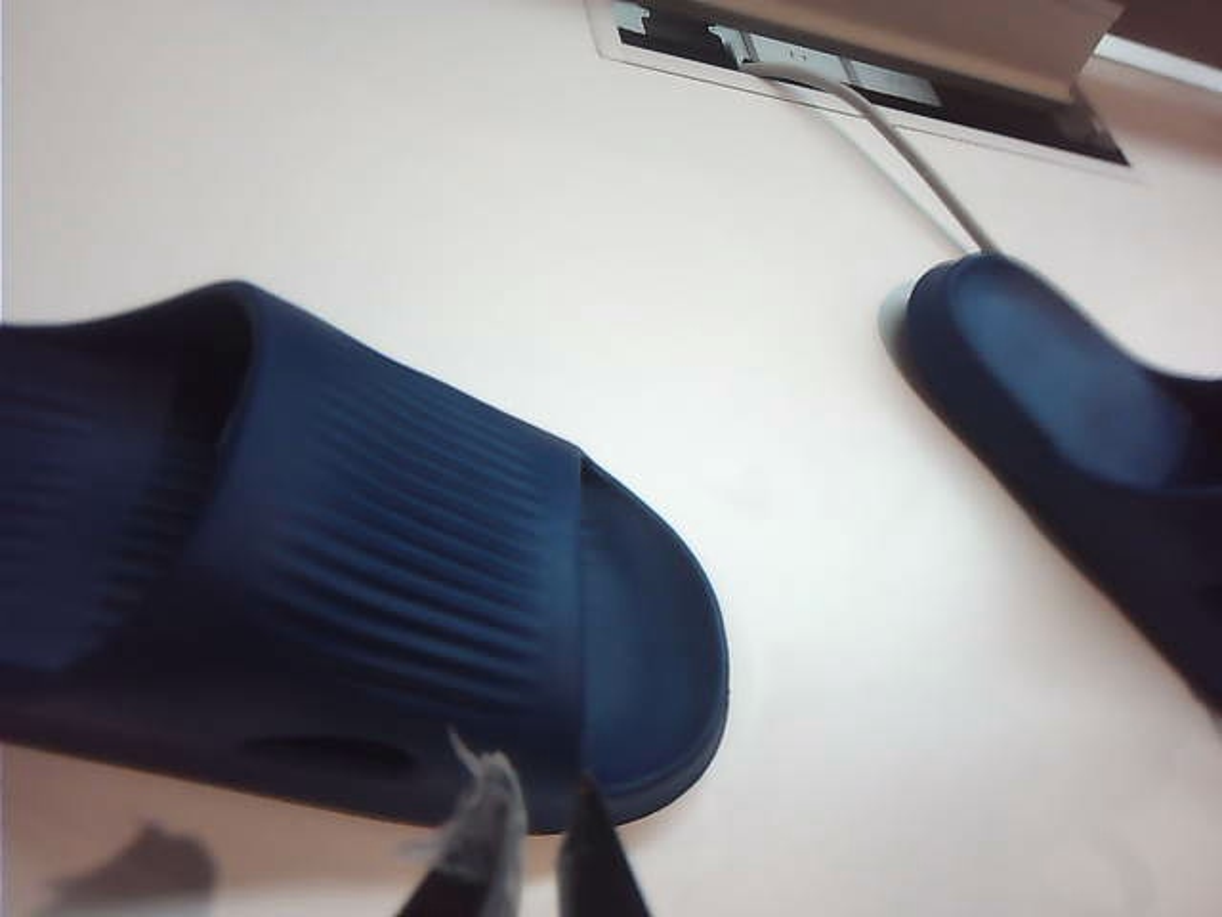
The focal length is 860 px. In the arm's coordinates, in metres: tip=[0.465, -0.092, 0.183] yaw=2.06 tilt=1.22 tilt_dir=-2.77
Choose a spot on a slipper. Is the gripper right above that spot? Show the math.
Slipper: pixel (499, 593)
Where the gripper would land: below the image
Error right in the image ≈ 0.003 m
Error up in the image ≈ 0.064 m
Image right, in the arm's axes = (cos(yaw), sin(yaw)) = (cos(2.06), sin(2.06)) = (-0.470, 0.883)
Image up, in the arm's axes = (-sin(yaw), cos(yaw)) = (-0.883, -0.470)
Move = error right × image right + error up × image up = 0.003 × (-0.470, 0.883) + 0.064 × (-0.883, -0.470) = (-0.058, -0.027) m
Goal = tip + move = (0.465, -0.092) + (-0.058, -0.027) = (0.407, -0.119) m
Length of the move = √((-0.058)² + (-0.027)²) = 0.064 m
Lined up (within 0.02 m)? 0.064 ≥ 0.02, so no
